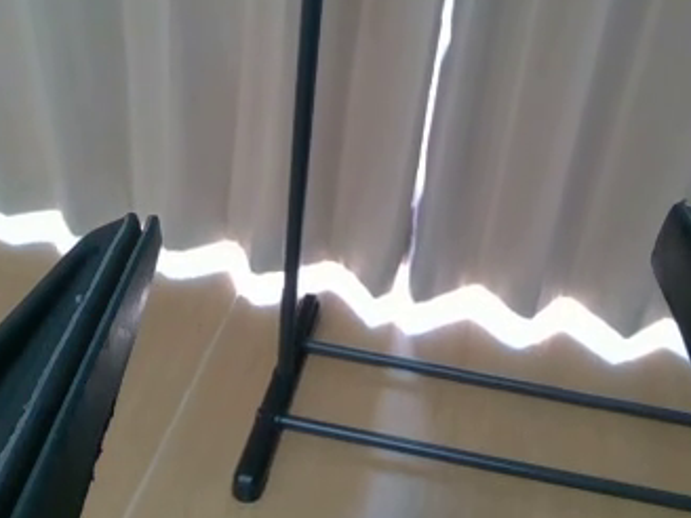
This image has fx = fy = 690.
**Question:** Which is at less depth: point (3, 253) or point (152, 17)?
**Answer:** Point (152, 17)

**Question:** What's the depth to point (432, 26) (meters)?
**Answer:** About 0.934 metres

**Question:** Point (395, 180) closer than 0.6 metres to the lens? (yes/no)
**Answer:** No

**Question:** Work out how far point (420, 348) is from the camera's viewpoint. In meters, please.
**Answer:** About 1.114 metres

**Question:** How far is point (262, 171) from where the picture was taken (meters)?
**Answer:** About 1.103 metres

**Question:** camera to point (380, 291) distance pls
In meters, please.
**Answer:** About 1.181 metres

